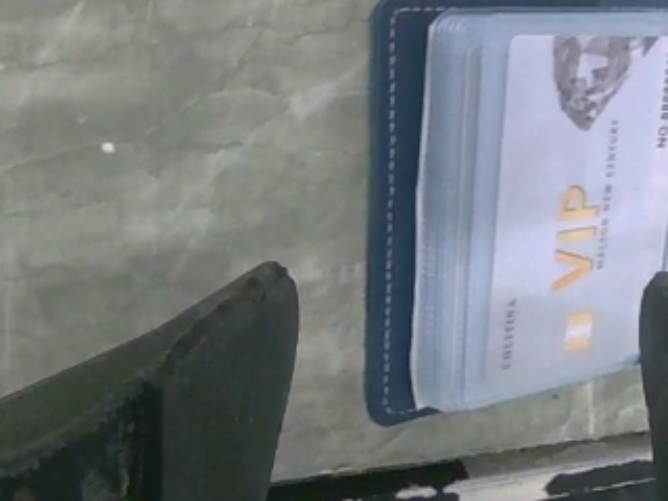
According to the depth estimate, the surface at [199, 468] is 108 millimetres from the camera.
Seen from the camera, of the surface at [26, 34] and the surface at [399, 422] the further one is the surface at [399, 422].
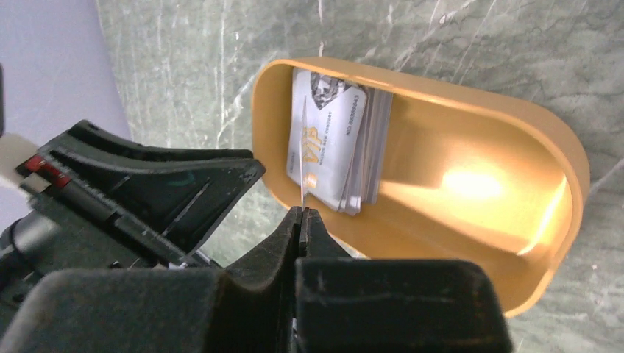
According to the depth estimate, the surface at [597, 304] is 151 millimetres from the camera.
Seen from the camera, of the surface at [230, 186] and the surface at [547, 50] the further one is the surface at [230, 186].
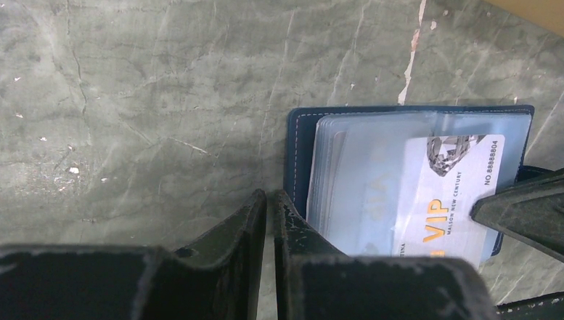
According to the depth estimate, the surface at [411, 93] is 163 millimetres from the camera.
